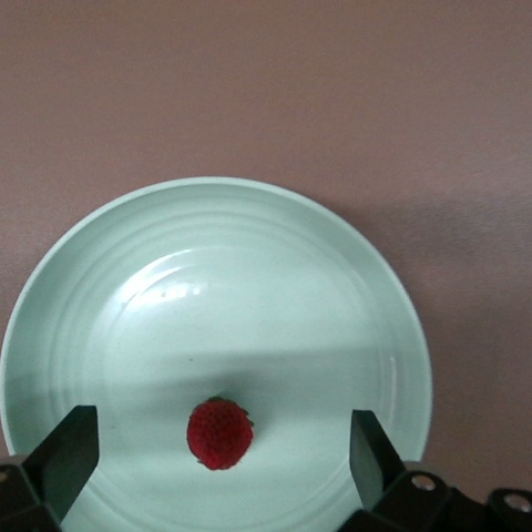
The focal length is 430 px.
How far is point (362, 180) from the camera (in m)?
0.217
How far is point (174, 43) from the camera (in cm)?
21.5
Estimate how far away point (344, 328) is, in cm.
21.3
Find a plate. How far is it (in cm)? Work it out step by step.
Location: (226, 277)
Opposite edges: (1, 354), (428, 354)
Span in pixels = 428 - 1 = 427 px
Physical span ≈ 19.6 cm
Distance = focal length · physical span / span in pixels = 430 · 19.6 / 427 = 19.7 cm
